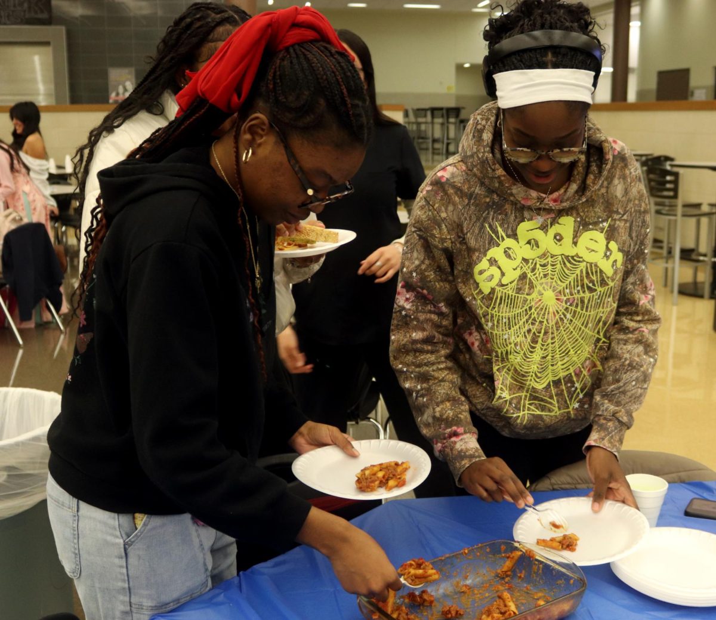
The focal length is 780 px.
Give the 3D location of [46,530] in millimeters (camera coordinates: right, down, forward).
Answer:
(-748, 531, 1881)

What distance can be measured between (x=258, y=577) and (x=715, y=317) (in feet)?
15.7

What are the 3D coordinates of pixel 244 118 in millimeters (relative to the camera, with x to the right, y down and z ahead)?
(-145, -245, 1000)

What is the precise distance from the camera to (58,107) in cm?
991

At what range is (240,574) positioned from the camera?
1.18m

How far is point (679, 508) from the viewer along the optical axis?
1421mm

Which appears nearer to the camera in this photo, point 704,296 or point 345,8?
point 704,296

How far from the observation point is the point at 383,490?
1.29 meters

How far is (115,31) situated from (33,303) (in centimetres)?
766

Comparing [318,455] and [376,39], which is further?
[376,39]

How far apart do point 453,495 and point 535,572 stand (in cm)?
74

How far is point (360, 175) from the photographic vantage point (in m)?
2.44

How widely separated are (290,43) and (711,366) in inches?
166

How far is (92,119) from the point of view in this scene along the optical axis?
33.1 feet

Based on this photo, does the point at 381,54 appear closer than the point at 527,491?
No

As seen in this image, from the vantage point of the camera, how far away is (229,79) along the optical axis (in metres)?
0.97

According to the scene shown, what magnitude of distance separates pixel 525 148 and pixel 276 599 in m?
0.86

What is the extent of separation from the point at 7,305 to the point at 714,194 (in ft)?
20.6

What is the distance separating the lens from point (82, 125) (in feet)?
33.0

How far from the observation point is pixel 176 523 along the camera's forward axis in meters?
1.07

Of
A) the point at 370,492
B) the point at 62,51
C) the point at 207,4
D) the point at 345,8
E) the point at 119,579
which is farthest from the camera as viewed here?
the point at 345,8

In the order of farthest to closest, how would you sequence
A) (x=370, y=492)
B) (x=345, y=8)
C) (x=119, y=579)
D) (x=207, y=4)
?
(x=345, y=8)
(x=207, y=4)
(x=370, y=492)
(x=119, y=579)

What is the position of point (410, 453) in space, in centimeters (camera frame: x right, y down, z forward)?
(10, 27, 145)
